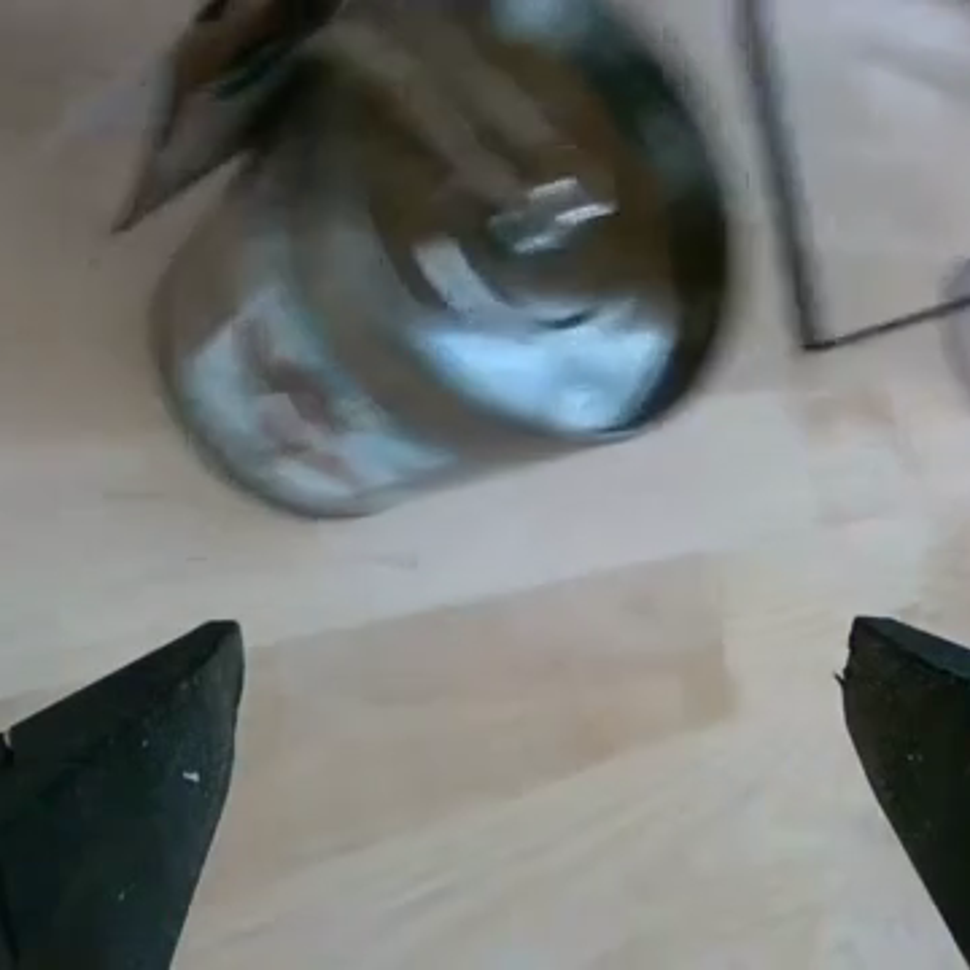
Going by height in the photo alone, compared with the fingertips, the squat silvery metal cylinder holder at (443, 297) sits higher.
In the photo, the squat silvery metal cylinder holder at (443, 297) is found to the left of the gripper.
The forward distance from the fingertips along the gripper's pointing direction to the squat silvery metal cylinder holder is 2.1 cm.
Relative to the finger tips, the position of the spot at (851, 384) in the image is higher.
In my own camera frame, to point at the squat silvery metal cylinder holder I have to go up.
